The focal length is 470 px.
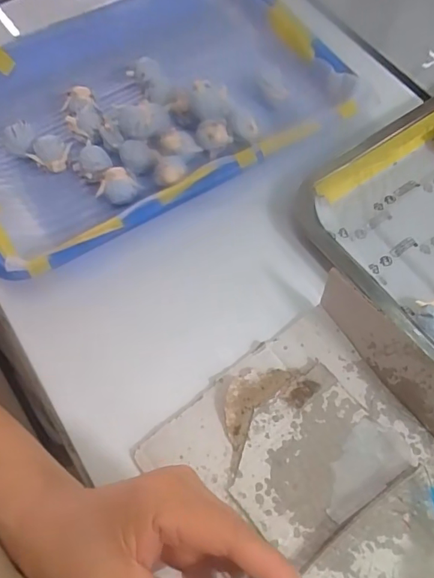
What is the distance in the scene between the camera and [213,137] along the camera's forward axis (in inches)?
16.34

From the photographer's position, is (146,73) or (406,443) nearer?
(406,443)

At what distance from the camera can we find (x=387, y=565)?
0.828 feet

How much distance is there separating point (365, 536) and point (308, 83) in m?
0.375

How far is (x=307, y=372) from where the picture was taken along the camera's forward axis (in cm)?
31.6

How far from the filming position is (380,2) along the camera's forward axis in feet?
1.697

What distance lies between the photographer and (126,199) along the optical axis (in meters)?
0.416

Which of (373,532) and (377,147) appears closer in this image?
(373,532)

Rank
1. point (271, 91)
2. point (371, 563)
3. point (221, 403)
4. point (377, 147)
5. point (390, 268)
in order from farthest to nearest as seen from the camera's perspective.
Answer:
point (271, 91)
point (377, 147)
point (390, 268)
point (221, 403)
point (371, 563)

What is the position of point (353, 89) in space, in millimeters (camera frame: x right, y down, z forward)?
(119, -164, 406)

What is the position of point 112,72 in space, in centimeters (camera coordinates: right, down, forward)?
(-8.9, -19.6, 49.1)

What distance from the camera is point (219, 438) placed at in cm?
30.7

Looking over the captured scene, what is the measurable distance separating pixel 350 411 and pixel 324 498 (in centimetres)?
5.9

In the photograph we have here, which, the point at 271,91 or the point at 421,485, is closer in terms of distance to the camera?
the point at 421,485

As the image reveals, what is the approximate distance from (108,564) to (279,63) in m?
0.424

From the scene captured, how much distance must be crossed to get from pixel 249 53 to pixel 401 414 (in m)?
0.360

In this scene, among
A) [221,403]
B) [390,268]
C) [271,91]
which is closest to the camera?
[221,403]

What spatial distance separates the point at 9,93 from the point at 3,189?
0.107m

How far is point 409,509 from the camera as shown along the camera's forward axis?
265mm

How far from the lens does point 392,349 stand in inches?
11.23

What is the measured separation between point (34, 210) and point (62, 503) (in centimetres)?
27.0

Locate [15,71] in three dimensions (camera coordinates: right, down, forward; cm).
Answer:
(-17.9, -19.6, 50.7)

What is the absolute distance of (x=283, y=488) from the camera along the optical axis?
0.282 m
